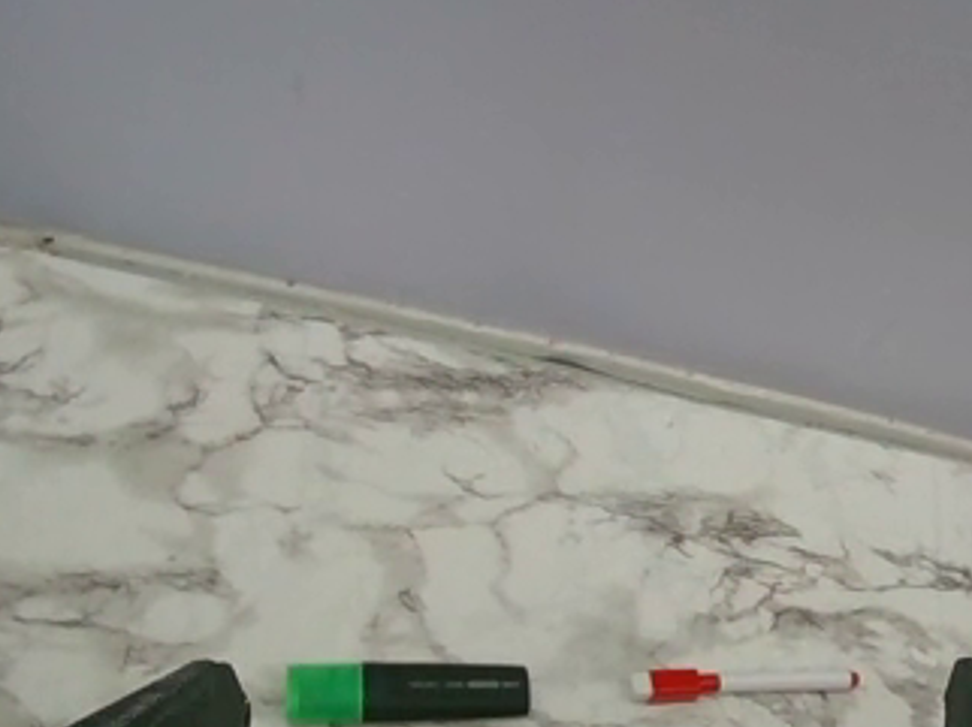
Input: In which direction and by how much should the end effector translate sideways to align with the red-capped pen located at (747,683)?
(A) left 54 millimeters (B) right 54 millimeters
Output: B
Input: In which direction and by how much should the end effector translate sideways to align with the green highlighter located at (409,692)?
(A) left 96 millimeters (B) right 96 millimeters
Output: A
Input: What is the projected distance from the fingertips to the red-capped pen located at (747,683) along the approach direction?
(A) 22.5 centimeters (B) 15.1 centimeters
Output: A
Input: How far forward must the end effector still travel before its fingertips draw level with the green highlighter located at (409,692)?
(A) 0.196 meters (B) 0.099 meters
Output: A
